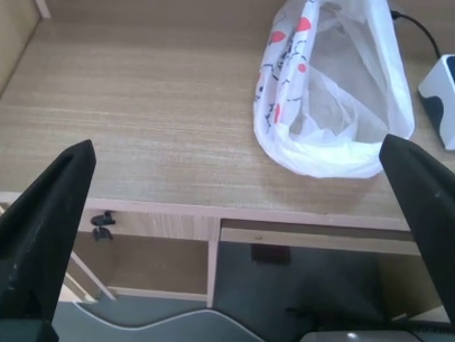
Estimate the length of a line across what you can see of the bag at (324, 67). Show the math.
Physical size ≈ 16.9 cm
Edge pixels: (260, 67), (402, 67)
Apparent size = 402 − 260 = 142 px
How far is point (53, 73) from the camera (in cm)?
54.4
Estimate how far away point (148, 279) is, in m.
0.974
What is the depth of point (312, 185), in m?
0.446
